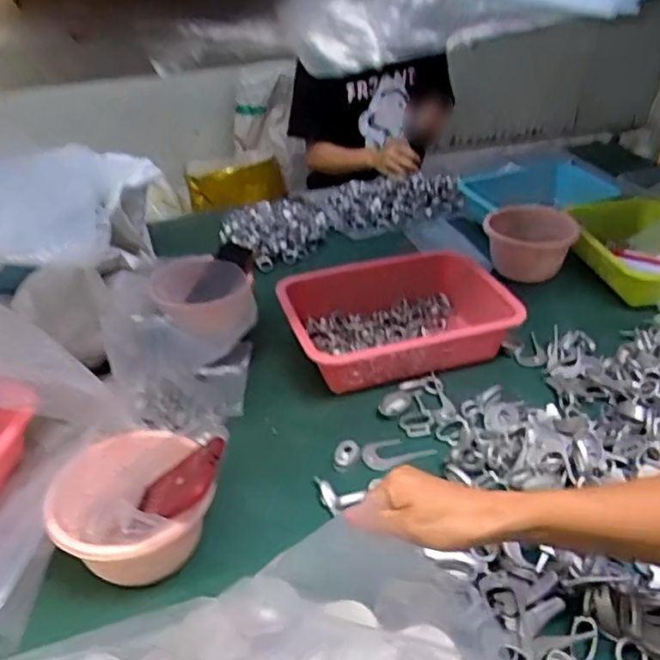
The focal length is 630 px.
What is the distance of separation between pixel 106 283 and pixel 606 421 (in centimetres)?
68.3

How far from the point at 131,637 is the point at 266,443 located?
27.4 centimetres

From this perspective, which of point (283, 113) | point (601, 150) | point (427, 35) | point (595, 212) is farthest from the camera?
point (283, 113)

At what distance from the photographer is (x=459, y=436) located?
749mm

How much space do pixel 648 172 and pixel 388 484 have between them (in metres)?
1.197

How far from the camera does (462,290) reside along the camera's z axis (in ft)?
3.196

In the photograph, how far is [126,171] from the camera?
1.010m

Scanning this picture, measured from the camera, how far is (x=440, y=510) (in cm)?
44.0

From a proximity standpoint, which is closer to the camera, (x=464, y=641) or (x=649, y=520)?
(x=649, y=520)

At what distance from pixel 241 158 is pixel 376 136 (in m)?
0.793

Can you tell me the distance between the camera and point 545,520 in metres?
0.435

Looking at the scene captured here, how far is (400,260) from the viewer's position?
96.0 centimetres

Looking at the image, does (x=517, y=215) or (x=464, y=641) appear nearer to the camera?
(x=464, y=641)

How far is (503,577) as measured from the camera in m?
0.577

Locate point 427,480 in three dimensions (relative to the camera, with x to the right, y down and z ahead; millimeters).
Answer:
(72, 111, 461)

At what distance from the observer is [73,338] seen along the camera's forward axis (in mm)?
839

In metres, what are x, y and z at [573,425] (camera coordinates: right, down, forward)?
(0.275, 0.108, 0.708)

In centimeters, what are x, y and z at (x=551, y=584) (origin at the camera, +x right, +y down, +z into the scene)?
(19.9, 22.9, 56.5)

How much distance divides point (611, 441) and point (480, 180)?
0.730 metres

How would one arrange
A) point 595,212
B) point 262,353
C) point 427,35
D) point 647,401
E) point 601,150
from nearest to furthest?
point 427,35 → point 647,401 → point 262,353 → point 595,212 → point 601,150

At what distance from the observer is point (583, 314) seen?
37.11 inches

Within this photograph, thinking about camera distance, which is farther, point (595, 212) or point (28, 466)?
point (595, 212)

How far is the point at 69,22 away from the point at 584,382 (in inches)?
27.40
